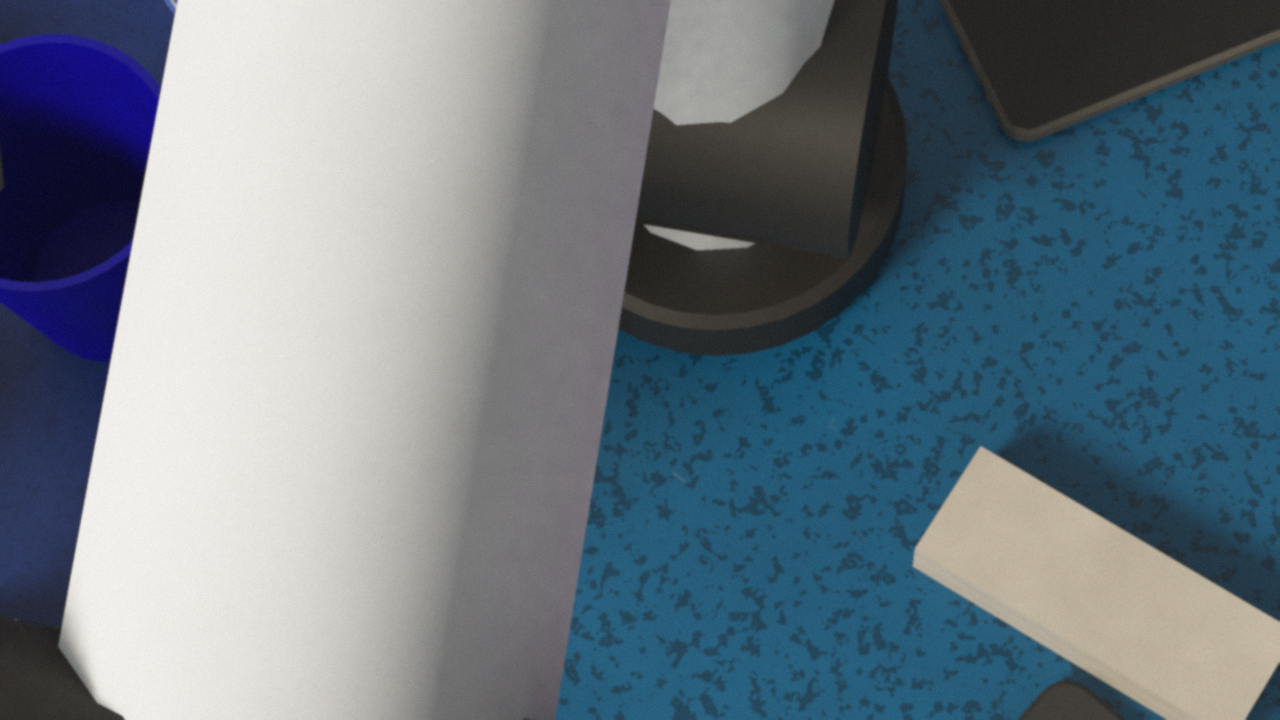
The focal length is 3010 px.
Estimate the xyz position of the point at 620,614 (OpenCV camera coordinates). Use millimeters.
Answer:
(-7, 87, 1029)

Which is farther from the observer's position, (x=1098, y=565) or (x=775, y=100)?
(x=1098, y=565)

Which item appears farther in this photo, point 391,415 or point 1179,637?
point 1179,637

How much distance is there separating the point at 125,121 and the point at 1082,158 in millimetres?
337

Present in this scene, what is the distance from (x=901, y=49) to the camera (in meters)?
1.092

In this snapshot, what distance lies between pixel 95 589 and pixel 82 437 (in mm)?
626

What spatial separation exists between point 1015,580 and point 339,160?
0.597m

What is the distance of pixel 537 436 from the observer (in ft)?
1.466

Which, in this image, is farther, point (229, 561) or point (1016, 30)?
point (1016, 30)

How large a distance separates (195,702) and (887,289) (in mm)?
656

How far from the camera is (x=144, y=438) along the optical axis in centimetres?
44.2

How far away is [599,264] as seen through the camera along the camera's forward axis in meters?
0.458

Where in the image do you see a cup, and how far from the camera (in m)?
[71,184], 1.067 m

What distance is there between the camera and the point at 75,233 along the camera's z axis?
1.081m

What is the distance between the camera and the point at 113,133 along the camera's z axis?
1.039 metres

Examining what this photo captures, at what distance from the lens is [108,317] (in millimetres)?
1008

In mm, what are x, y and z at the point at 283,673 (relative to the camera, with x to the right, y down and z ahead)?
(-51, 44, 427)

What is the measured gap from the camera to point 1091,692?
3.293 ft
